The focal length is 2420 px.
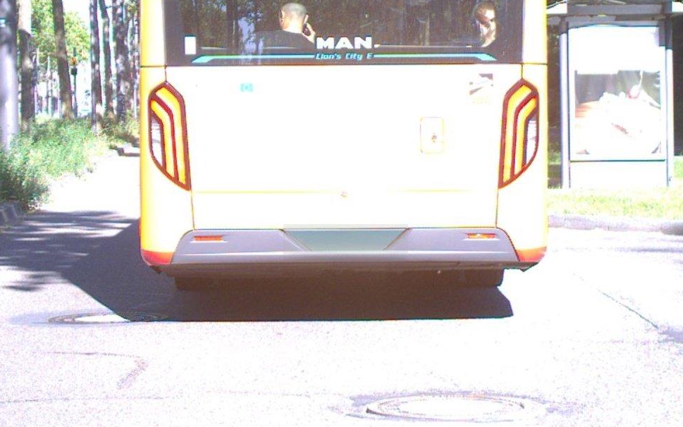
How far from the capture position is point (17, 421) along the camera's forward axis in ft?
36.3

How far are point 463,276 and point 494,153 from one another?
1164mm

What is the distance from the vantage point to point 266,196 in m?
14.4

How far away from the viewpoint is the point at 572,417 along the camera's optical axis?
36.5ft

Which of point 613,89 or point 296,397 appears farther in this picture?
point 613,89

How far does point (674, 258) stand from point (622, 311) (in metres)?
4.66

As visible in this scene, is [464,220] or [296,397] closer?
[296,397]

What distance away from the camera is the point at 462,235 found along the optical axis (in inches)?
568

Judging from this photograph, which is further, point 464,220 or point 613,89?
point 613,89

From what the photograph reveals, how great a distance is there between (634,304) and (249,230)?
132 inches

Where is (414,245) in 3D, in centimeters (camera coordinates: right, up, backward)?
(44, -19, -1436)

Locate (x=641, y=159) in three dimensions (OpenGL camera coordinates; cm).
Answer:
(406, 72, -3268)

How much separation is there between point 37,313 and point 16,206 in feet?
38.0

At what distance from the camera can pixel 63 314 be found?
53.2 ft

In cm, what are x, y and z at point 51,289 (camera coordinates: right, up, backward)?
(-215, -57, -1798)

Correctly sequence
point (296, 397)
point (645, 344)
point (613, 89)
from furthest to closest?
point (613, 89)
point (645, 344)
point (296, 397)

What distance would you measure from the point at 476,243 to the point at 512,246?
0.75 feet

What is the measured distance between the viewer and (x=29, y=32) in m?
39.7

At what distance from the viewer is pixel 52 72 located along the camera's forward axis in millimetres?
45626

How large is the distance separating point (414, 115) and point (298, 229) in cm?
97

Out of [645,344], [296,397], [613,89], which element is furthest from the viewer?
[613,89]

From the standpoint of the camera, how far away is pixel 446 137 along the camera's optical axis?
14365 millimetres

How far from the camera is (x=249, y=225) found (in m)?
14.4
